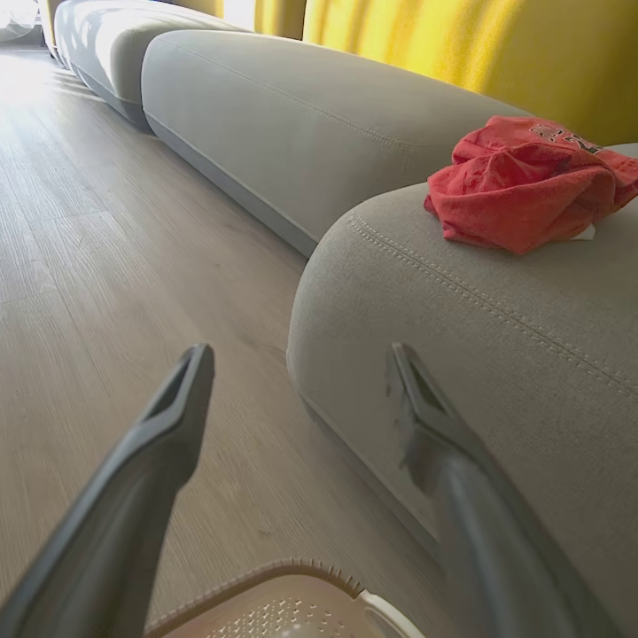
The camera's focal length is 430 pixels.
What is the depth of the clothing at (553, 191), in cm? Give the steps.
Actual size ≈ 15.0 cm
Edges: (443, 168), (622, 206)
Apparent size = sqrt((622 - 443)^2 + (206 - 168)^2) = 183 px
Distance = focal length * actual size / apparent size = 430 * 15.0 / 183 = 35.2 cm
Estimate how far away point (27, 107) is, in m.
1.699
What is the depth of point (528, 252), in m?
0.362
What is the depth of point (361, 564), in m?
0.485
